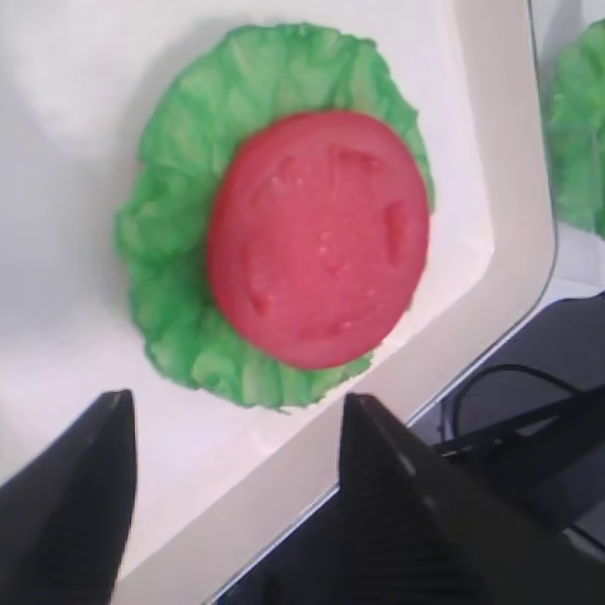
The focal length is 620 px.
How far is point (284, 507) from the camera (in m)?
0.232
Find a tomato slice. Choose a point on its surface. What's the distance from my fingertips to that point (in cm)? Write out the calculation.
Where the fingertips would meet: at (241, 416), depth: about 12.1 cm
Tomato slice: at (316, 245), depth: about 18.0 cm
Forward = object depth - fingertip depth = 18.0 - 12.1 = 5.9 cm
Right of the fingertips: about 2.3 cm
Down from the fingertips: about -3.6 cm
Straight-line distance = sqrt(forward^2 + right^2 + down^2) = sqrt(5.9^2 + 2.3^2 + (-3.6)^2) = 7.3 cm
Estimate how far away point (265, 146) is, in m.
0.169
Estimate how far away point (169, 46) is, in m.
0.176
